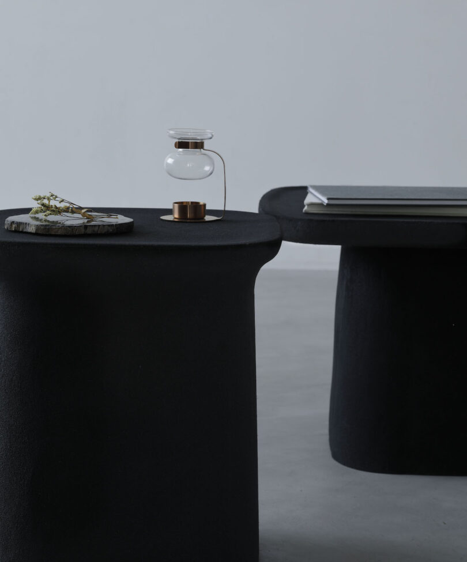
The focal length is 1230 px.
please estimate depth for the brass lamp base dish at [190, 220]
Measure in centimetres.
The camera is 205.8 centimetres from the brass lamp base dish at [190, 220].
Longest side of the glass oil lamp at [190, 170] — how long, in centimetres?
Approximately 16.1 centimetres.
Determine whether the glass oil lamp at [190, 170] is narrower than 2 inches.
no
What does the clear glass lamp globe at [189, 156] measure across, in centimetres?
The clear glass lamp globe at [189, 156]: about 8.7 centimetres.
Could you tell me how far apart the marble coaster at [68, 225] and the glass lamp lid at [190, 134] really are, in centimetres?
Approximately 38.1 centimetres.
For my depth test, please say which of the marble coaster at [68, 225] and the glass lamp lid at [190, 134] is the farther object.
The glass lamp lid is deeper.
